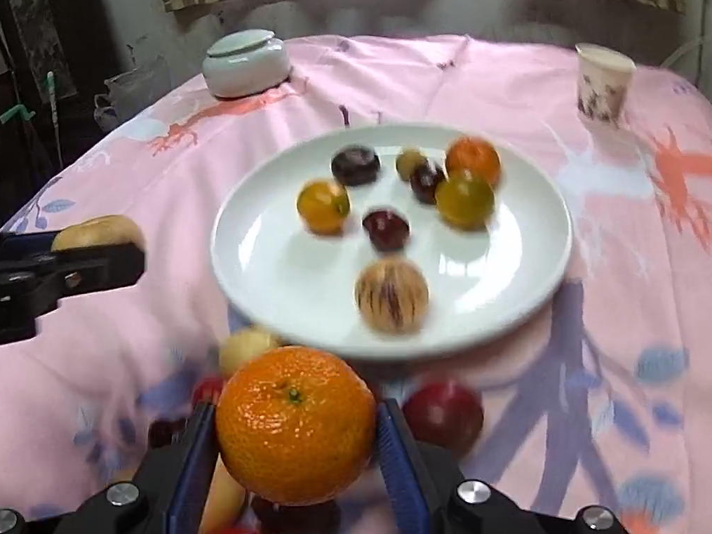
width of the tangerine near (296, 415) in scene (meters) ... 0.043
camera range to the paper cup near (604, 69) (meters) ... 0.320
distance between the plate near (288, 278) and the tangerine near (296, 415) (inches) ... 7.8
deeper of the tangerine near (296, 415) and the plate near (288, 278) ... plate
